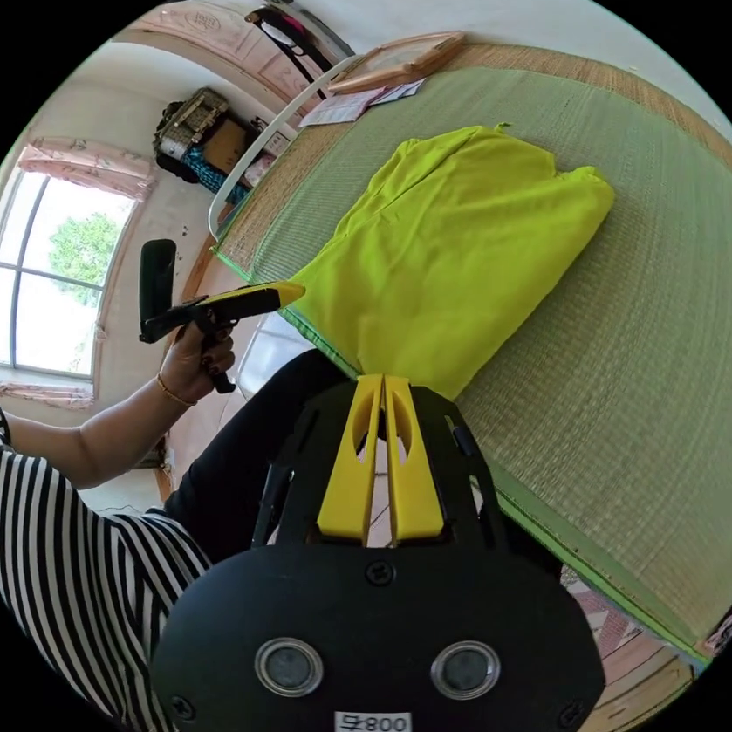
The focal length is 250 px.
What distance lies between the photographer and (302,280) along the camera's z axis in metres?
0.37

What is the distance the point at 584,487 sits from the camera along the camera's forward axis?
15.8 cm

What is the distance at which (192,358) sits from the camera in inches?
10.69

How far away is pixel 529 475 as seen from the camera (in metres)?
0.19

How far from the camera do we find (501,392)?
227 mm

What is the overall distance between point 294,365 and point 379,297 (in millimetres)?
169

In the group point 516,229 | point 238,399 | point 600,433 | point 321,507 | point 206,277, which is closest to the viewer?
point 321,507

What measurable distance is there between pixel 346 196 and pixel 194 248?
3034mm

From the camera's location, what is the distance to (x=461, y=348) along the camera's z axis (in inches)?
8.64

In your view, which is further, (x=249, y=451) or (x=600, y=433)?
(x=249, y=451)

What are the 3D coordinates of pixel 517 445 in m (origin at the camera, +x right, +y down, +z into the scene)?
(0.150, 0.077, 0.205)

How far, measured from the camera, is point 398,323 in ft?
0.89

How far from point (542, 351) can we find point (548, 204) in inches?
6.61

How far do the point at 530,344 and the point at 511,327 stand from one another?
0.04 meters

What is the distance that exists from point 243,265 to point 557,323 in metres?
0.68

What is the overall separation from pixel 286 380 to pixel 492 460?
11.54 inches

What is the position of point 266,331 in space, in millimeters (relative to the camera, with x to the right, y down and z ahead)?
(-685, -245, 1616)

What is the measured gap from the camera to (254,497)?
0.29 meters

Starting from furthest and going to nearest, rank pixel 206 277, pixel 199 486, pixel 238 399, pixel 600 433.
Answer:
pixel 206 277
pixel 238 399
pixel 199 486
pixel 600 433

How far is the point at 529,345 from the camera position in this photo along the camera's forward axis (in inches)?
8.72

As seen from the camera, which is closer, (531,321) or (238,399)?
(531,321)

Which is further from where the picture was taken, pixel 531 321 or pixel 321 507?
pixel 531 321

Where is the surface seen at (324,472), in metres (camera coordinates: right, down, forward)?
(-0.013, 0.033, 0.072)
